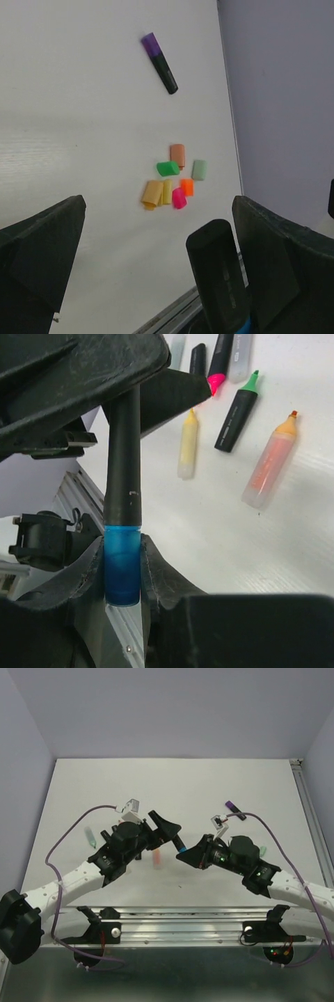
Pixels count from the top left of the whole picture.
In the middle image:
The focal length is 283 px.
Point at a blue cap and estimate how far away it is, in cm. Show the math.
Position in the image: (122, 575)
Edge pixels: (122, 526), (122, 606)
Size in the image = 606 - 526 = 80 px
Physical size ≈ 3.3 cm
Depth = focal length × physical size / size in the image = 283 × 3.3 / 80 = 11.7 cm
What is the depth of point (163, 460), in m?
0.44
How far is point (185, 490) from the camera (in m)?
0.38
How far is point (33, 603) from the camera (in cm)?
6.2
